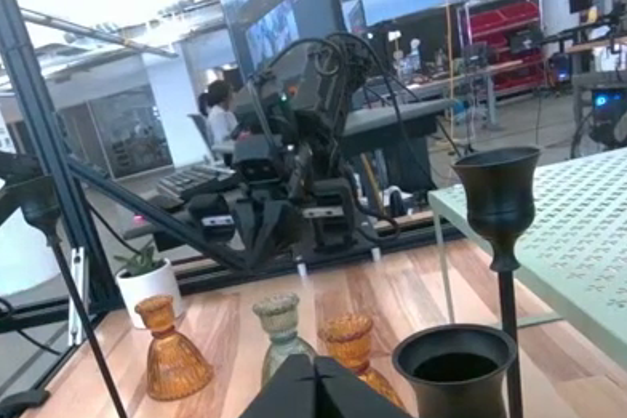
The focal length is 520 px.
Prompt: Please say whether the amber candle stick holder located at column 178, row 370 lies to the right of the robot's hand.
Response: No

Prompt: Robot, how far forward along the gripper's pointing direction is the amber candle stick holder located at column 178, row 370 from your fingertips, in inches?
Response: 13.5 in

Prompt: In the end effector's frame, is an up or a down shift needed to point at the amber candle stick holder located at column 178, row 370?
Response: Down

